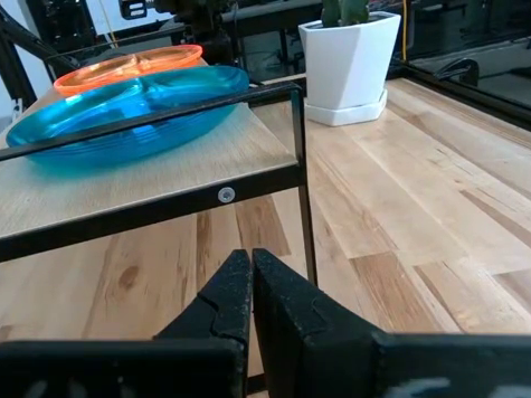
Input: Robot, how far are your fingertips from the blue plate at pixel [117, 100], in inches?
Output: About 8.1 inches.
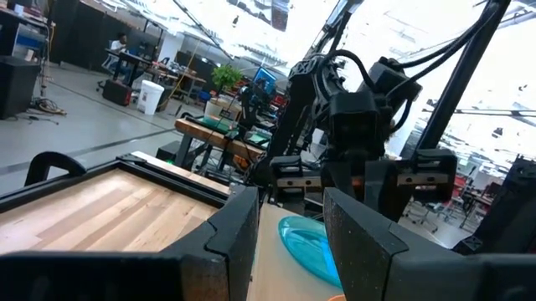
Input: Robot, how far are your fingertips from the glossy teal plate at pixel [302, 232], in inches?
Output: About 11.8 inches.
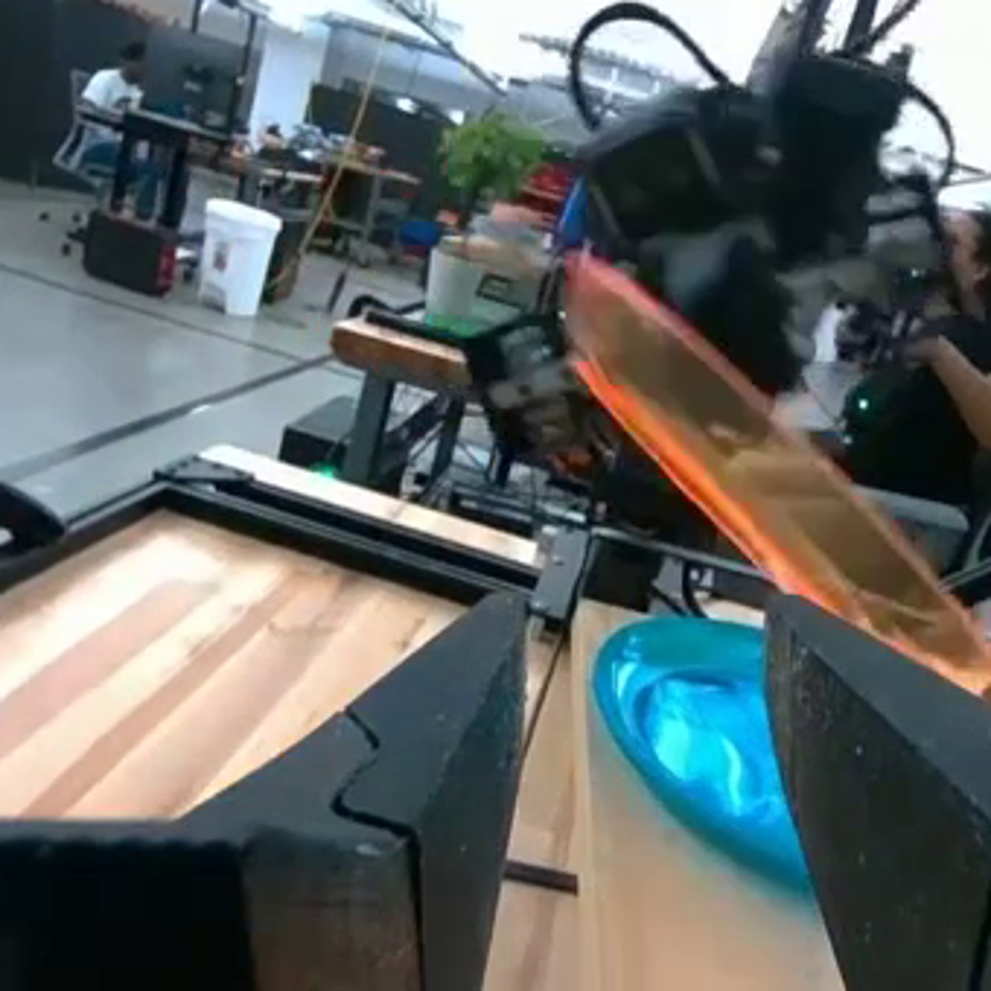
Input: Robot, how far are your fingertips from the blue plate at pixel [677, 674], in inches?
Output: About 9.9 inches.
